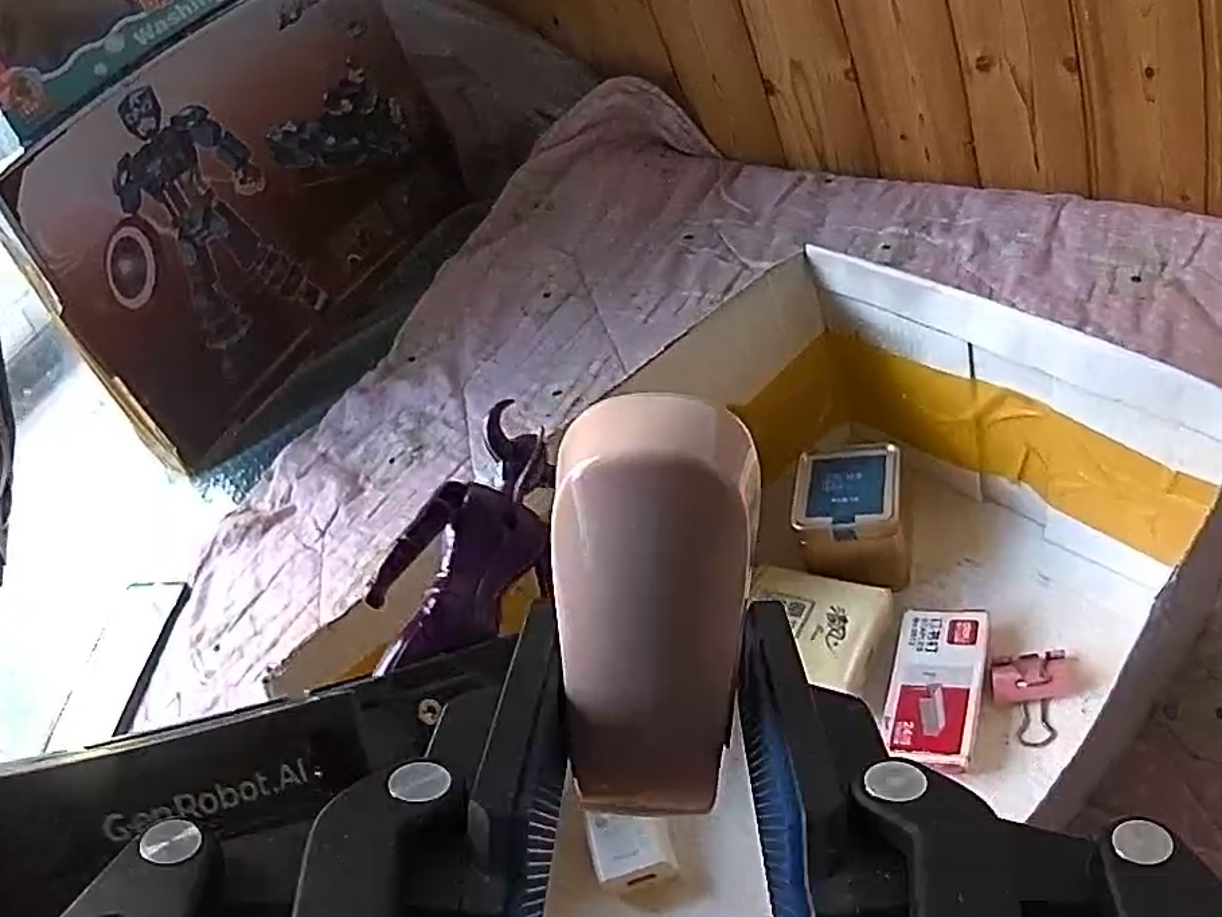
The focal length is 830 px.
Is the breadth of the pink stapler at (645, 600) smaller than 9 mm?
no
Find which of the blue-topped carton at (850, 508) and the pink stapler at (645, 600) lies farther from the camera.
The blue-topped carton is more distant.
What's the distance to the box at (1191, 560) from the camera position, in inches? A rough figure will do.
It's 8 in away.
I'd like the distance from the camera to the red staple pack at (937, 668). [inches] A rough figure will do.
Depth: 12 in.
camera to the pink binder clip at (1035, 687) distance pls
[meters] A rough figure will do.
Somewhere near 0.29 m.
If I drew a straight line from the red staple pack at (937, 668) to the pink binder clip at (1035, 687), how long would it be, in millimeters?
Roughly 42 mm.
